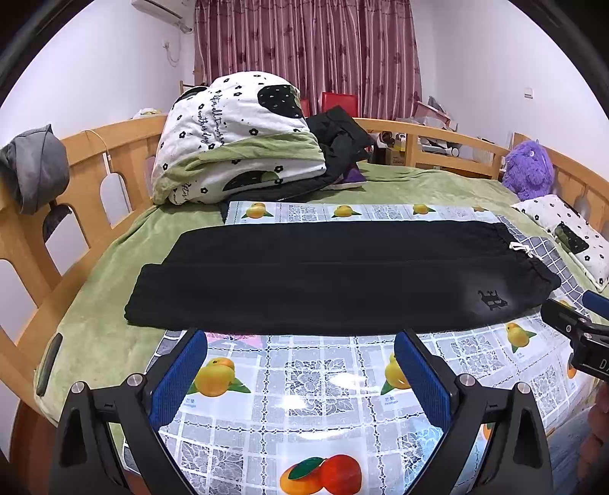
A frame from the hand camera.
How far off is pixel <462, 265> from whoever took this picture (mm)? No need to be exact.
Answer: 391 mm
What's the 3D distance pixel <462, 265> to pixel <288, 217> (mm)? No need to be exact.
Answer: 452 mm
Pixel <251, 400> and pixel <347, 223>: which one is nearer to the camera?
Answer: pixel <251, 400>
